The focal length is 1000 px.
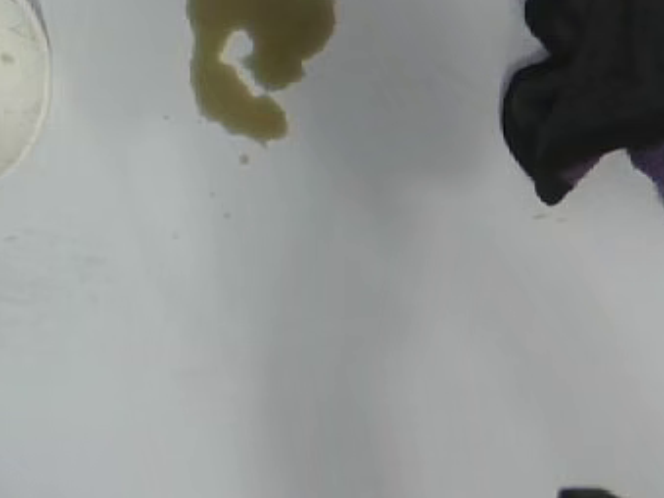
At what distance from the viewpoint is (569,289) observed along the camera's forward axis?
1.073 feet

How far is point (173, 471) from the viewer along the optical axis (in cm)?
41.2

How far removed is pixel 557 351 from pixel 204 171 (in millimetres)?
143

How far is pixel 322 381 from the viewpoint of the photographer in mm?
373

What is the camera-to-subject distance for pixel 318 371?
0.37 meters

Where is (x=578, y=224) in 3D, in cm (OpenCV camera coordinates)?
(7.6, -0.7, 32.2)

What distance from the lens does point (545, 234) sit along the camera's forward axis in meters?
0.33

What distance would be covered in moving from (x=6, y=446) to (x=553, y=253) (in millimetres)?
269

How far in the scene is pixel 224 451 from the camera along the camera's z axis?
0.40m

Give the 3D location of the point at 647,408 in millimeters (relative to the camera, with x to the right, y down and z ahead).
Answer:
(99, 51, 324)

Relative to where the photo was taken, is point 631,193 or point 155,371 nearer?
point 631,193

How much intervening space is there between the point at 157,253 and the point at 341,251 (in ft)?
0.27

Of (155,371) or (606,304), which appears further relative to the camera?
(155,371)

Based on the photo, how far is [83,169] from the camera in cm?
40.2

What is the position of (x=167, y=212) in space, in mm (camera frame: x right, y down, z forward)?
(-64, -14, 388)

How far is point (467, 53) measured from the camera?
0.33 meters

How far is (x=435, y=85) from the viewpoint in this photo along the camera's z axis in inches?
13.06

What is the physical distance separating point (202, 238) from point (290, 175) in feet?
0.15

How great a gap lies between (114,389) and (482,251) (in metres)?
0.17

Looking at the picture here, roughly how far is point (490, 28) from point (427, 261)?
0.08m
